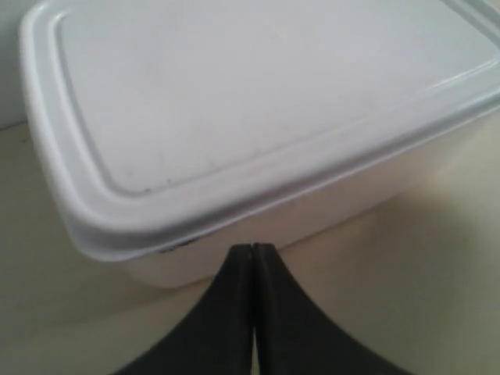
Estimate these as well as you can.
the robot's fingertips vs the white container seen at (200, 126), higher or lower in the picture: Lower.
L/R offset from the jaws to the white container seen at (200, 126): 1.8 cm left.
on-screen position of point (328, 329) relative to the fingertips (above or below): Below.
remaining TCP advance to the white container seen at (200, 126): 2.4 cm.
